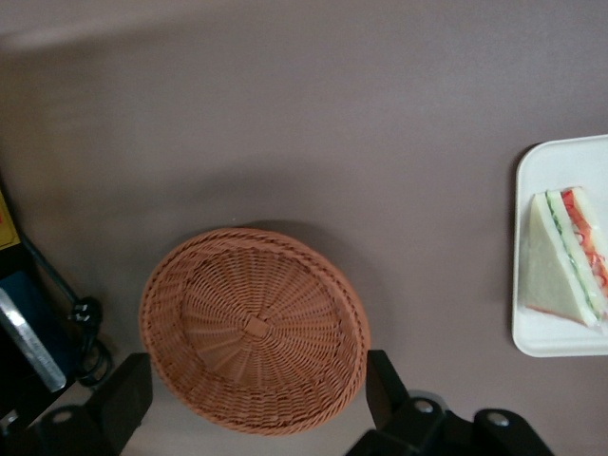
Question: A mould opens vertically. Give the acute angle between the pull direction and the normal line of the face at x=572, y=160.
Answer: 1 degree

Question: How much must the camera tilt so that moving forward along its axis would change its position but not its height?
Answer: 72 degrees

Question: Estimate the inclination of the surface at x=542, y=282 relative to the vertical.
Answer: 3 degrees

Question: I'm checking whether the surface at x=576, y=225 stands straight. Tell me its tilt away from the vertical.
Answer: 36 degrees

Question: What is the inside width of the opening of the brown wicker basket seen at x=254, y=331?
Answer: 27.3 cm

